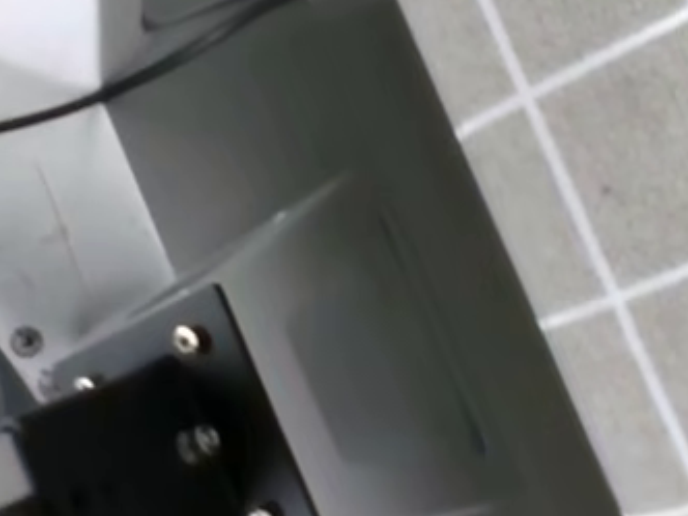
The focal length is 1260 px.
Distance of the surface at <641, 320> from camera < 670 millimeters?
Answer:
yes
How far off is the surface at <664, 465> from the surface at <635, 183>?
Answer:
Close to 73 millimeters.
From where this photo was taken, how far away is the surface at <664, 465>?
Answer:
The surface at <664, 465> sits about 332 millimeters away.
distance camera the surface at <602, 357>
Answer:
Looks like 335 millimeters.
